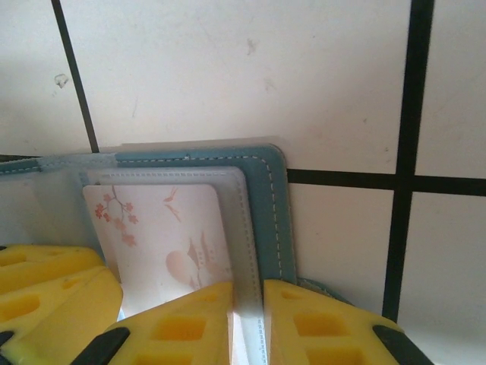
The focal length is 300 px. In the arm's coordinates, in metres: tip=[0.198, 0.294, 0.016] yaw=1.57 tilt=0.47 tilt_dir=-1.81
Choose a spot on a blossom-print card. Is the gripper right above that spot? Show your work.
Blossom-print card: pixel (161, 232)
Where the gripper would land: (250, 294)
Gap right in the image ≈ -0.030 m
Gap up in the image ≈ 0.017 m
Image right, in the arm's axes = (cos(yaw), sin(yaw)) = (cos(1.57), sin(1.57)) = (0.001, 1.000)
Image up, in the arm's axes = (-sin(yaw), cos(yaw)) = (-1.000, 0.001)
Move = gap right · image right + gap up · image up = -0.030 · (0.001, 1.000) + 0.017 · (-1.000, 0.001) = (-0.017, -0.030) m
New position = tip + move = (0.198, 0.294) + (-0.017, -0.030) = (0.181, 0.264) m
Distance to move = √((-0.017)² + (-0.030)²) = 0.034 m
Lined up (within 0.02 m)? 0.034 ≥ 0.02, so no
